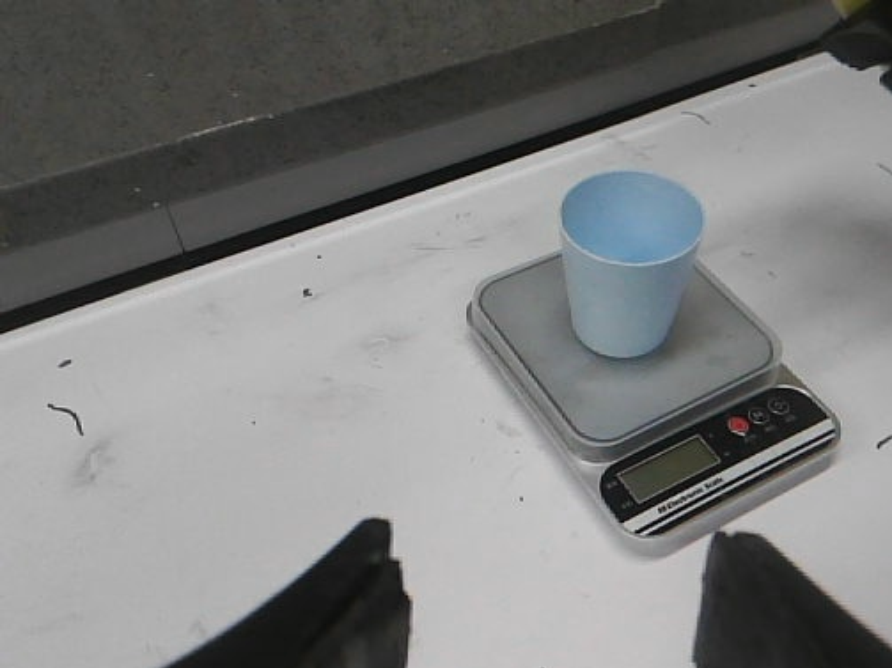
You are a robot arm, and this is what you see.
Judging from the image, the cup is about 101 millimetres long.
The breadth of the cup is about 67 millimetres.
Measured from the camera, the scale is 477 millimetres away.
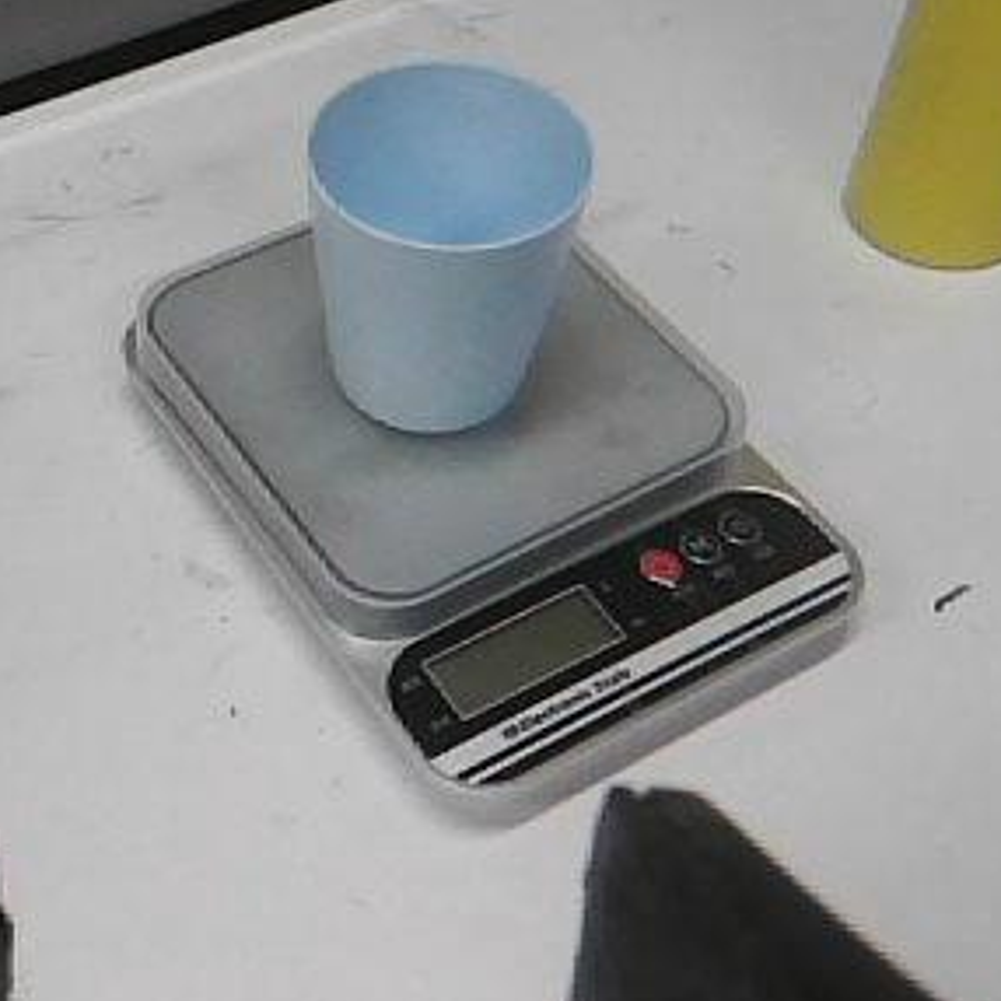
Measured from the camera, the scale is 476 millimetres away.
